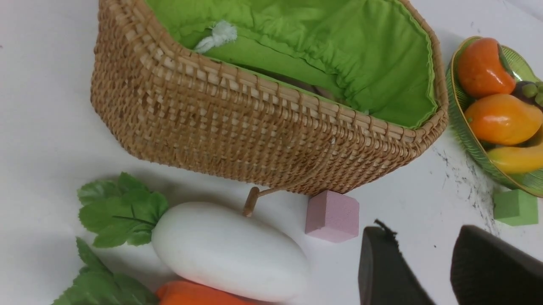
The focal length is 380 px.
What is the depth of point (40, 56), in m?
0.314
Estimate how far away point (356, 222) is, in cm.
35.2
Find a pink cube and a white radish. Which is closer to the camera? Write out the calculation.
Pink cube: at (333, 215), depth ~ 34.2 cm
White radish: at (229, 250), depth ~ 27.0 cm
Depths: 27.0 < 34.2
Closer: white radish
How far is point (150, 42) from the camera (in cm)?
21.4
